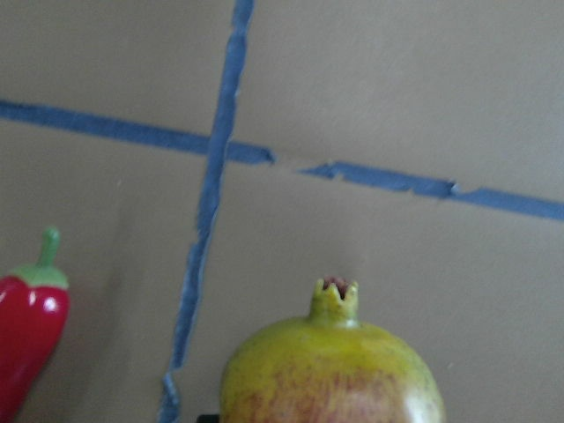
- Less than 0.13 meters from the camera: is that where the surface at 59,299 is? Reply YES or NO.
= NO.
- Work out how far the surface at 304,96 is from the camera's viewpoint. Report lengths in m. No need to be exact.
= 0.21
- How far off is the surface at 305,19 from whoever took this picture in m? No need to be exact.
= 0.21
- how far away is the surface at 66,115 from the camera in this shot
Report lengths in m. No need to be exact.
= 0.19
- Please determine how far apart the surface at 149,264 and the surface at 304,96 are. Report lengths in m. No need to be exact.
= 0.11
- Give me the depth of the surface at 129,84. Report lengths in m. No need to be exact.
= 0.20
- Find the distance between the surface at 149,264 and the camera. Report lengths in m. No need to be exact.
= 0.19
